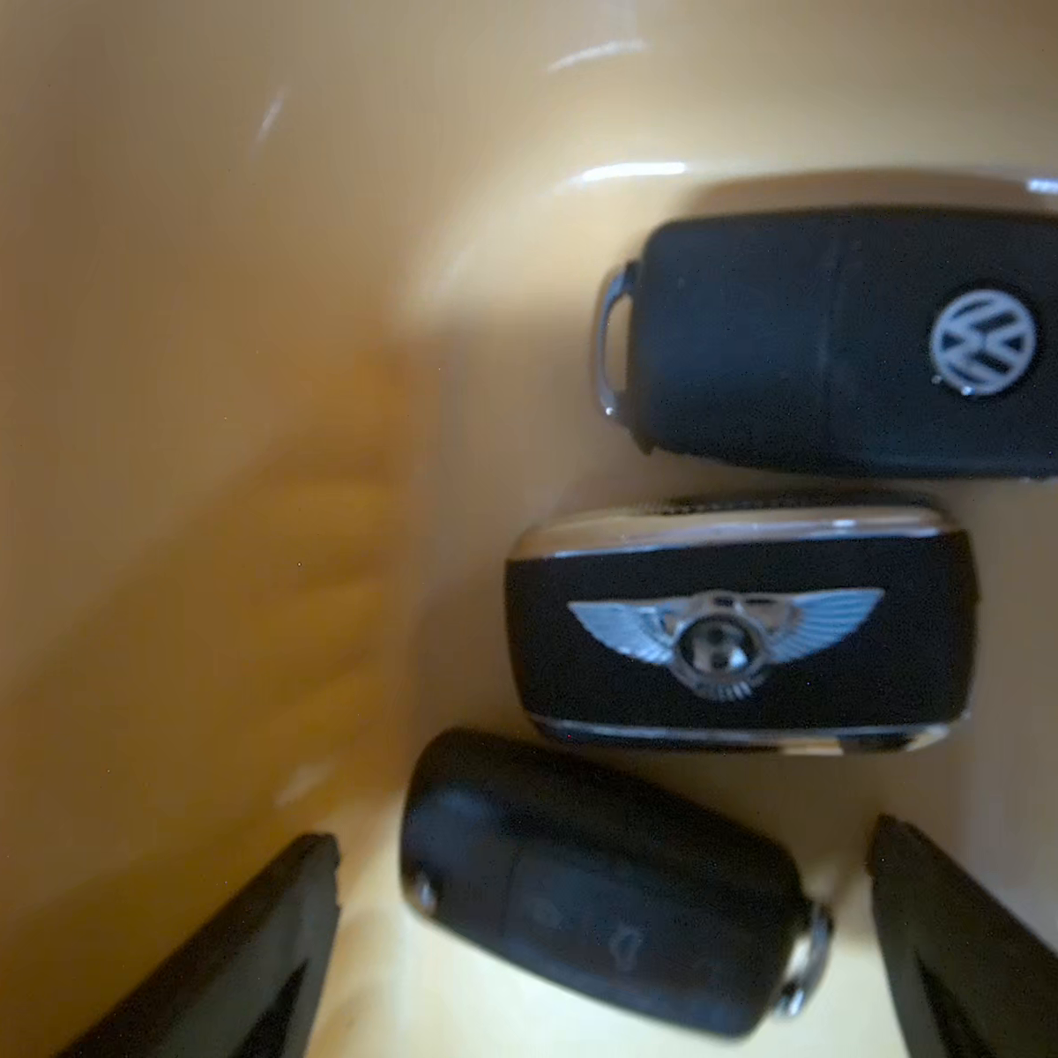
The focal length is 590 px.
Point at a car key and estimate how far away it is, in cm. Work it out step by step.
Position in the image: (599, 901)
Endpoints: (405, 803), (823, 973)
Size in pixels = √((823 − 405)² + (973 − 803)²) = 451 px
Actual size ≈ 7.5 cm
Depth = focal length × actual size / size in pixels = 590 × 7.5 / 451 = 9.8 cm
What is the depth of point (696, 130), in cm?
8.9
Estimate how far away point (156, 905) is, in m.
0.072
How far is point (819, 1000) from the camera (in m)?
0.104
